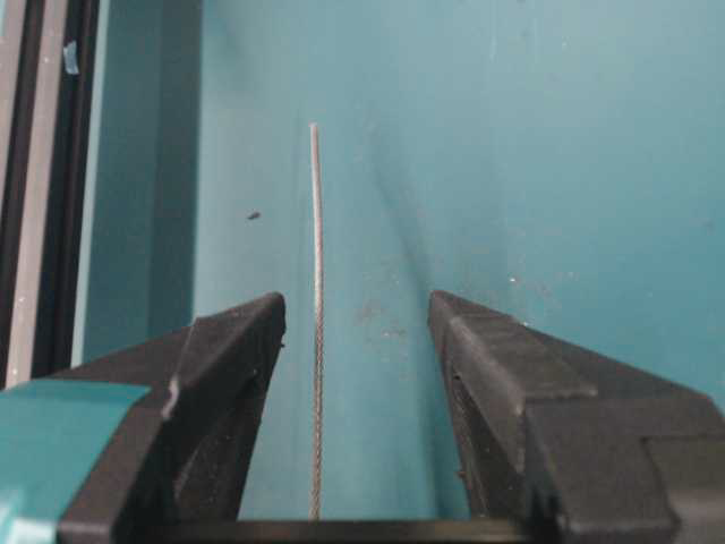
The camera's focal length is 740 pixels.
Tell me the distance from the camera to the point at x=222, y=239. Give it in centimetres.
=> about 22.5 cm
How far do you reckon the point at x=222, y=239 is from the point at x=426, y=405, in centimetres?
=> about 7.9 cm
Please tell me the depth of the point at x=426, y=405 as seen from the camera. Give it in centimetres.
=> about 20.9 cm
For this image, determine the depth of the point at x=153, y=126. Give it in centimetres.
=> about 23.7 cm
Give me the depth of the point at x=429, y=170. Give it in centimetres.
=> about 22.6 cm
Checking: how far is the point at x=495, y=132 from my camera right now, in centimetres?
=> about 22.7 cm
